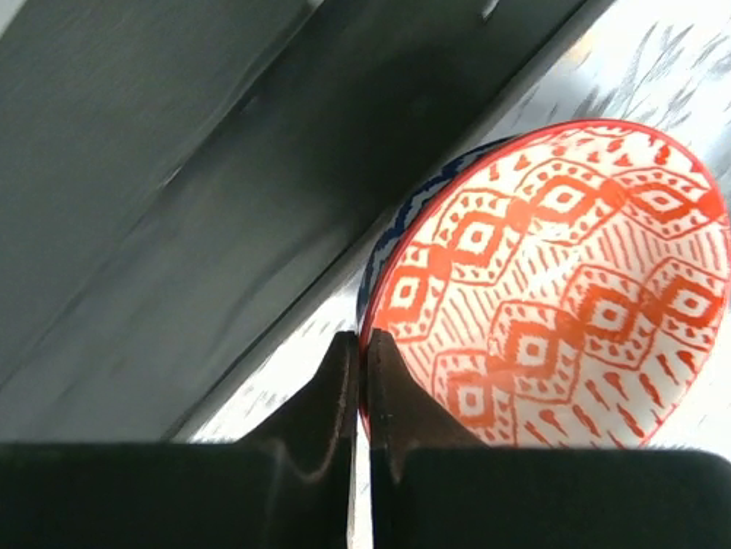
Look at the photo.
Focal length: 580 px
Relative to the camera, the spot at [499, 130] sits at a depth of 19 centimeters.
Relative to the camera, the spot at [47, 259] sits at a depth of 18 centimeters.
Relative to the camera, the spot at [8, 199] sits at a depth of 17 centimeters.
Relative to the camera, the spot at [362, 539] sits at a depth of 7 centimeters.
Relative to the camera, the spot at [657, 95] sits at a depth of 19 centimeters.
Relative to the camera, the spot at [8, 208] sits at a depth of 18 centimeters.
